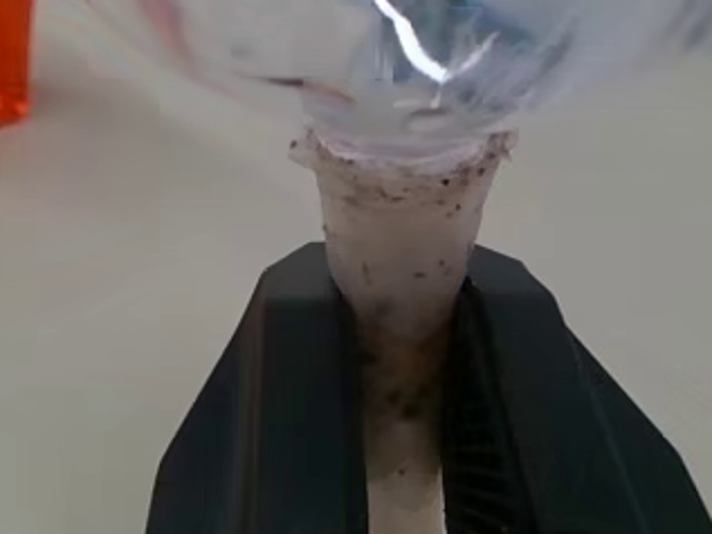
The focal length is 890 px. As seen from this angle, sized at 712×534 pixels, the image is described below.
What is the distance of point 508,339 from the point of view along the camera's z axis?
0.246 feet

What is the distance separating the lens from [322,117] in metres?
0.066

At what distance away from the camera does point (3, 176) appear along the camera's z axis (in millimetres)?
252

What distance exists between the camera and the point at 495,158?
0.072 metres

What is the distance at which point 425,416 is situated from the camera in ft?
0.272

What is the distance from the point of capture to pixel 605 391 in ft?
0.241

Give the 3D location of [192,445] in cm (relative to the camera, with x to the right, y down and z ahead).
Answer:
(-1.2, 1.3, 6.7)

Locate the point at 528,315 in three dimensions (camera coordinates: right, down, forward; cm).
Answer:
(1.5, 0.4, 7.8)

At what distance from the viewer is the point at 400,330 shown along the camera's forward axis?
0.079 meters

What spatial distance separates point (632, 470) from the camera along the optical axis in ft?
0.220

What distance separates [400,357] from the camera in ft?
0.262

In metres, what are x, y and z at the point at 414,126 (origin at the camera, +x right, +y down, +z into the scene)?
(0.004, -0.010, 0.065)
